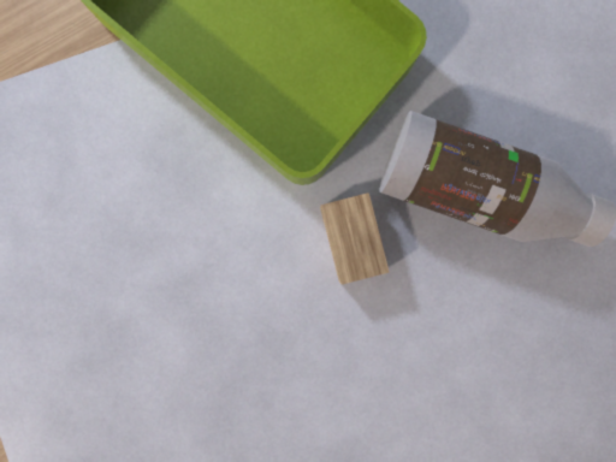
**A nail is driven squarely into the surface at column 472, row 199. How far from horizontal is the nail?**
52 deg

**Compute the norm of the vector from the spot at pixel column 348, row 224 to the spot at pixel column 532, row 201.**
4.1 inches

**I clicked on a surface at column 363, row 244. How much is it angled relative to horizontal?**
0 deg

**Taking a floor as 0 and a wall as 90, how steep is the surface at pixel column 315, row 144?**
0 deg

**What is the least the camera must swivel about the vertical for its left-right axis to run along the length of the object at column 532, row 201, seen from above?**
19 deg

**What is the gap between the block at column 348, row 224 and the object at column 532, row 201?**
0.3 inches

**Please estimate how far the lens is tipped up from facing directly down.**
2 deg

